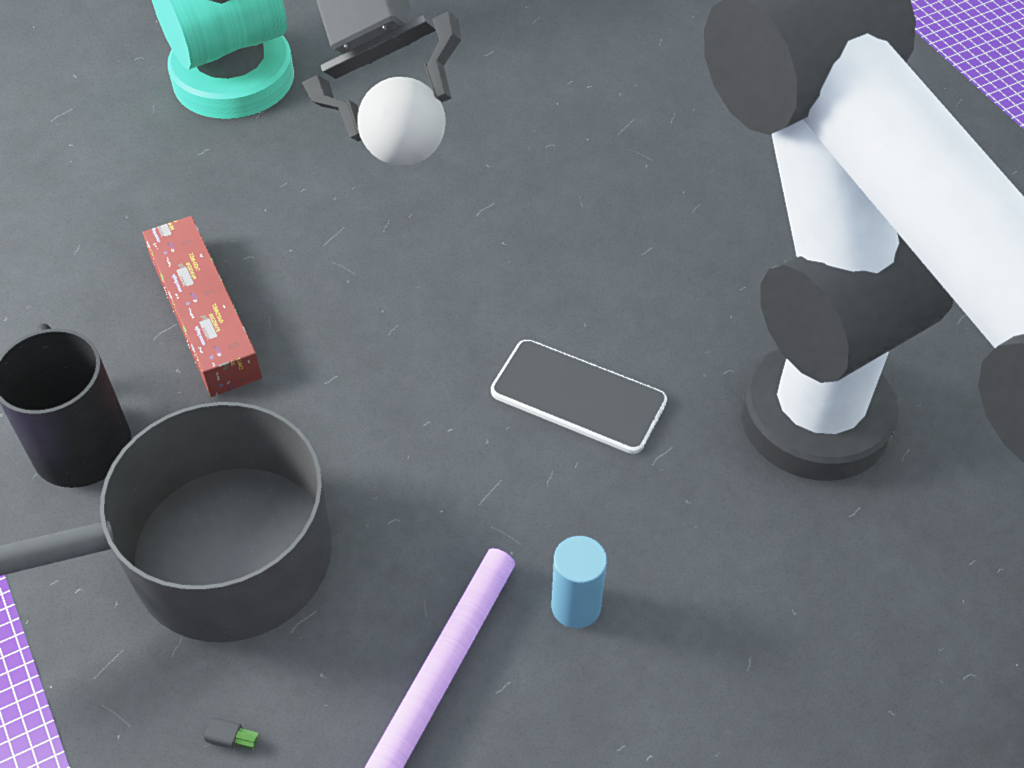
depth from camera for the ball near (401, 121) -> Around 96.5 cm.
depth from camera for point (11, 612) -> Around 205.8 cm.
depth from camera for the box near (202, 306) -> Around 119.4 cm.
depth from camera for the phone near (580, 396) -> Around 117.3 cm.
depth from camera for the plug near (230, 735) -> Around 97.9 cm.
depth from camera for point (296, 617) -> Around 105.1 cm.
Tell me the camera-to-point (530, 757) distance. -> I'd say 98.3 cm.
